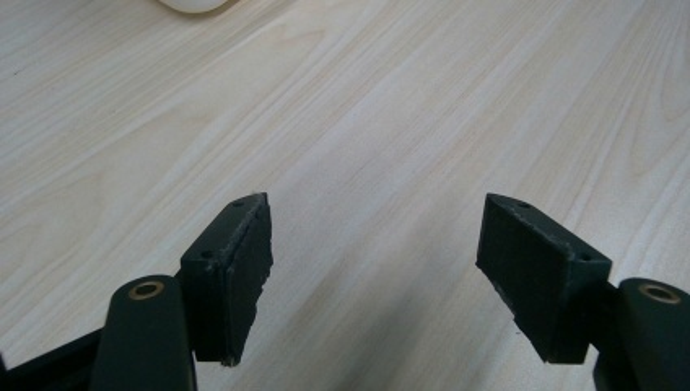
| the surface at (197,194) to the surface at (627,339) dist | 0.148 m |
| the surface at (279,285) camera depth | 0.135 m |
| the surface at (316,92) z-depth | 0.177 m |
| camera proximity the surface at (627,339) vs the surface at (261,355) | the surface at (627,339) |
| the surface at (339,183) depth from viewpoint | 0.154 m |
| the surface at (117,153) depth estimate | 0.163 m |
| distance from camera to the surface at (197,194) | 0.153 m |
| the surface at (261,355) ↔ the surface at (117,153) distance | 0.115 m |
